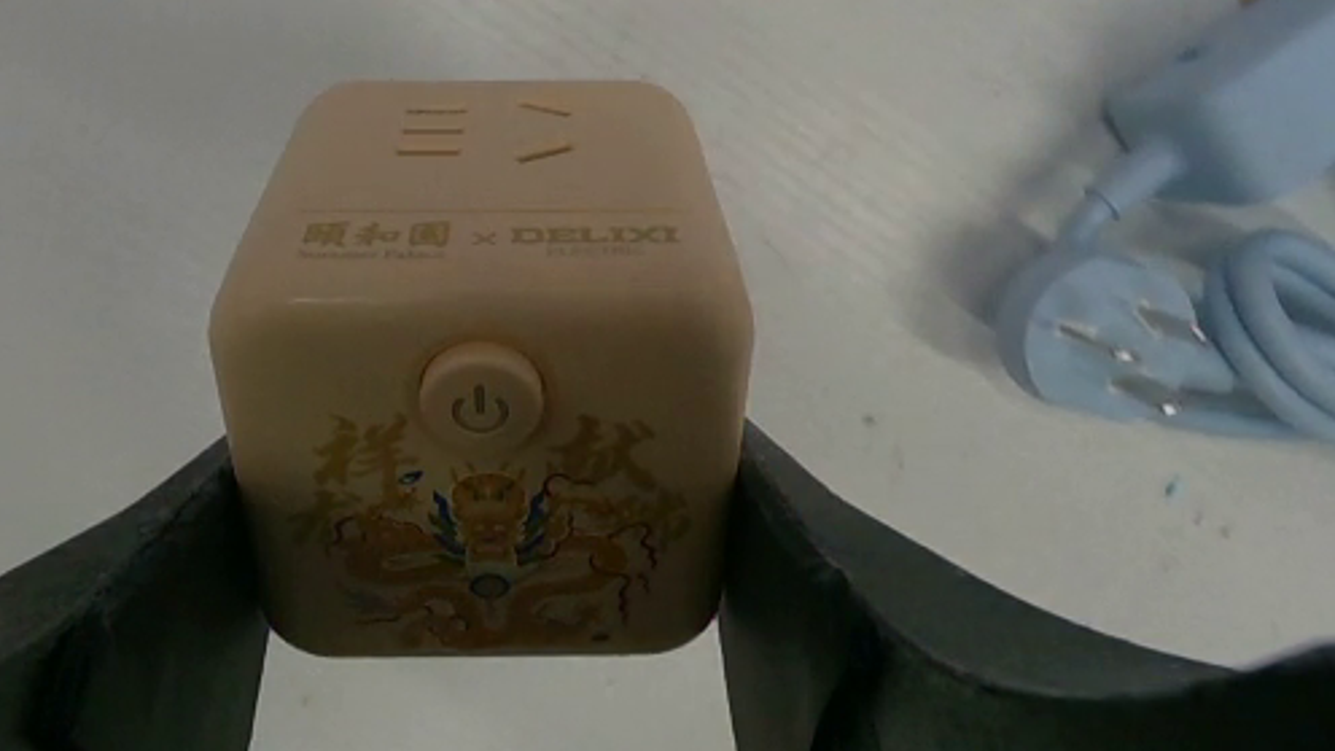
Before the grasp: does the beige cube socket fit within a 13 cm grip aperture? Yes
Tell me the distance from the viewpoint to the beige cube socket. 10.0 cm
